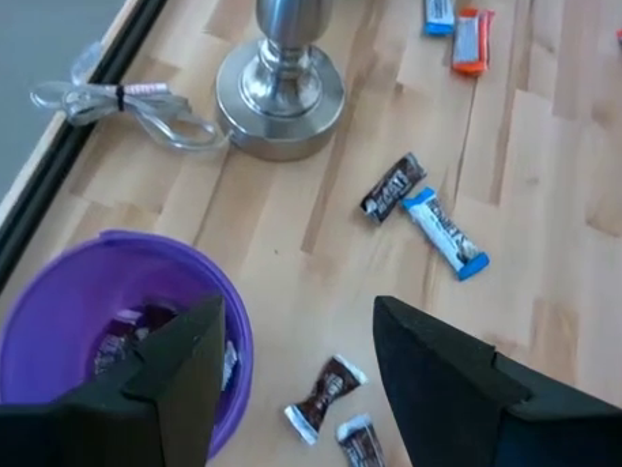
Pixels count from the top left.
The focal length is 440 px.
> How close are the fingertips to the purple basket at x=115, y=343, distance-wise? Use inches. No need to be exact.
The straight-line distance between the gripper tips and the purple basket at x=115, y=343 is 11 in.
